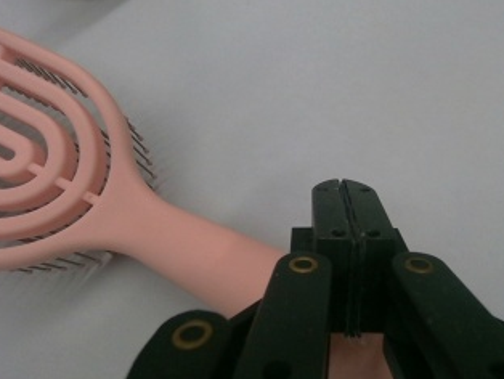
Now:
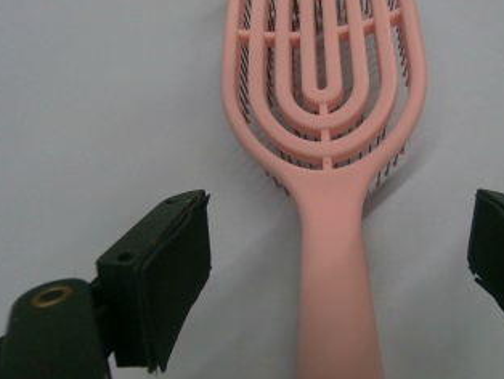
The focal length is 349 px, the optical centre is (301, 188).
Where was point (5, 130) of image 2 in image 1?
out of view
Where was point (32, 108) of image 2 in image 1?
out of view
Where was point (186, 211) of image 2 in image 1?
on the gripper
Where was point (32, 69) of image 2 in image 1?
out of view
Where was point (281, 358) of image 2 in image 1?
out of view
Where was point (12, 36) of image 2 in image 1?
out of view
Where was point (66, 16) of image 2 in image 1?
out of view
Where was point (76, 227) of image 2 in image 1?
out of view
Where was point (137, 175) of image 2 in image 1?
out of view
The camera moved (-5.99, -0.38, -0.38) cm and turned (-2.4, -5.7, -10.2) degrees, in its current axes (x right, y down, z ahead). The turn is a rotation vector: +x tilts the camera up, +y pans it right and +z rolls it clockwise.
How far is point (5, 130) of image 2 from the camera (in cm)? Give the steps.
Same point in image 1: out of view, so can't triangulate
Depth ≈ 15.5 cm
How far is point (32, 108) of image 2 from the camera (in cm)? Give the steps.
Same point in image 1: out of view, so can't triangulate
Depth ≈ 16.0 cm
